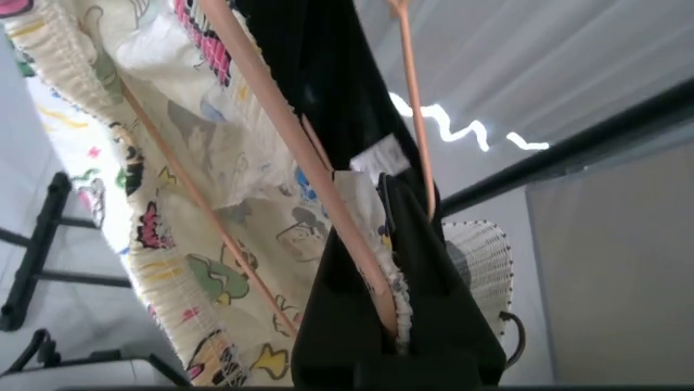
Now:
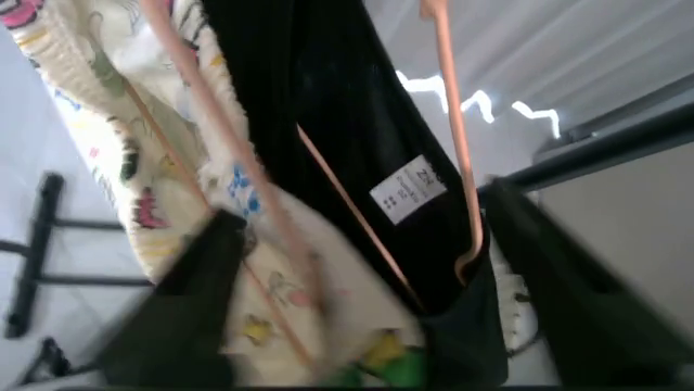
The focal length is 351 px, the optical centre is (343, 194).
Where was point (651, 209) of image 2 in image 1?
[637, 241]
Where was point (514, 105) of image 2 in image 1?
[509, 136]
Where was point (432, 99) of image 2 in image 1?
[432, 125]
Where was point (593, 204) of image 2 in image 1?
[582, 235]
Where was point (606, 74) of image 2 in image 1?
[596, 111]
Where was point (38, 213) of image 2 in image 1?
[44, 209]
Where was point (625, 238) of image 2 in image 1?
[612, 268]
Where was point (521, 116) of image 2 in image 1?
[515, 147]
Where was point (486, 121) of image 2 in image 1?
[482, 149]
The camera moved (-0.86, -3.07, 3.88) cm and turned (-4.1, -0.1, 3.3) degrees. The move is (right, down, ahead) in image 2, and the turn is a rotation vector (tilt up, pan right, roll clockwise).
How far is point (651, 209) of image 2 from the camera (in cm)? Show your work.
Same point in image 1: (637, 241)
Lens distortion: small
Without the rotation = (637, 241) rotated by (4.1, 0.1, -3.3) degrees = (638, 199)
Parallax in x = 638 - 651 = -13 px
Pixels from centre = 638 - 343 = 295 px
Depth = (focal length * move right - pixels from centre * move ahead) / parallax = (351 * (-0.86) - 295 * 3.88) / (-13) = (-301.86 - 1144.6) / (-13) = -1446.46 / (-13) = 111.3 cm
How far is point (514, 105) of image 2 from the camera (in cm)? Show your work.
Same point in image 1: (509, 136)
Lens distortion: small
Without the rotation = (509, 136) rotated by (4.1, 0.1, -3.3) degrees = (508, 100)
Parallax in x = 508 - 514 = -6 px, too small to triangulate
Estimated depth ~ 146.3 cm
